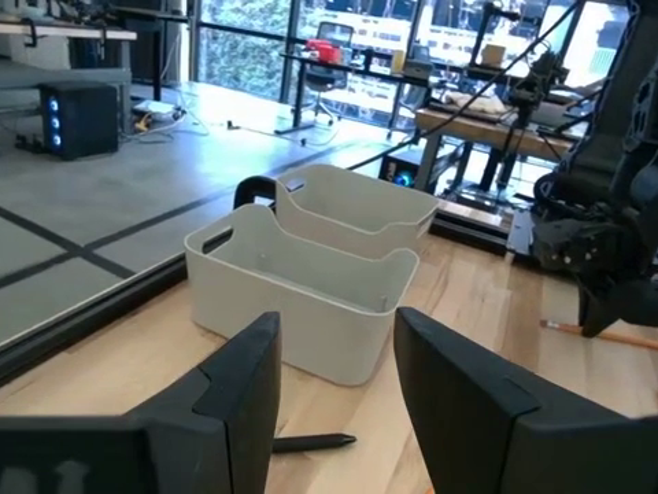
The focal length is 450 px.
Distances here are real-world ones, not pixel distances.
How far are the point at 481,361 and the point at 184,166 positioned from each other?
10.812ft

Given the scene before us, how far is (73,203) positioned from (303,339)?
2.44 meters

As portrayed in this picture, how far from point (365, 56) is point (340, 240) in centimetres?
367.2

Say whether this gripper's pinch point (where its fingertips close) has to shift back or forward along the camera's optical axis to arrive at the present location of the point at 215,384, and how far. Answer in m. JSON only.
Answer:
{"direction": "back", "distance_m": 0.043}

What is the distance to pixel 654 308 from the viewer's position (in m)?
0.41

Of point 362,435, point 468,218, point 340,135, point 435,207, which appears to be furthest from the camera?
point 340,135

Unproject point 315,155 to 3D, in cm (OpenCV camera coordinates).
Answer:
(-11.6, -76.3, 373.4)

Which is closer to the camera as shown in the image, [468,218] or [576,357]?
[576,357]

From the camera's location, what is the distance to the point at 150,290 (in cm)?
42.7

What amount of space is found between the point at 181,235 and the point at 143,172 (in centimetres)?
96.7

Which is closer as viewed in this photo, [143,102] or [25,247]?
[25,247]

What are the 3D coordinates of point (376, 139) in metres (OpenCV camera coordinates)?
(0.441, -1.025, 4.291)

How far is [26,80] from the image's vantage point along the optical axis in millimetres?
2663

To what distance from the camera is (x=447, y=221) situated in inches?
29.13

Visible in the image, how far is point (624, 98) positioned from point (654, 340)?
0.957 ft

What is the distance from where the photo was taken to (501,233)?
721 mm

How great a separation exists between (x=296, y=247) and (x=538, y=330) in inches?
11.22

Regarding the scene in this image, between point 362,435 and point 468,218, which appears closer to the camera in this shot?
point 362,435

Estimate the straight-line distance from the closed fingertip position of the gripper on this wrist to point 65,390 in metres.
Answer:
0.29

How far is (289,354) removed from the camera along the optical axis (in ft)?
1.23

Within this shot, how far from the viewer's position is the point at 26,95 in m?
2.91

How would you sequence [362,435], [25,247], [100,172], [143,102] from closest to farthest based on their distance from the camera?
[362,435], [25,247], [100,172], [143,102]

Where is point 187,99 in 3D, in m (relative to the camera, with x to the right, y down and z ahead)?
(-1.494, -1.549, 4.567)

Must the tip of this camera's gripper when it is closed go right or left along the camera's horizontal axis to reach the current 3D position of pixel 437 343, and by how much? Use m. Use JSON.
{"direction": "right", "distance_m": 0.019}

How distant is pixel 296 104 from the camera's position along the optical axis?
4.41 metres

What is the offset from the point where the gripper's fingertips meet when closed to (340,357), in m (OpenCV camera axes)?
(0.007, 0.068, 0.247)

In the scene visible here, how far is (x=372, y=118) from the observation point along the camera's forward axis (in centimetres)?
426.8
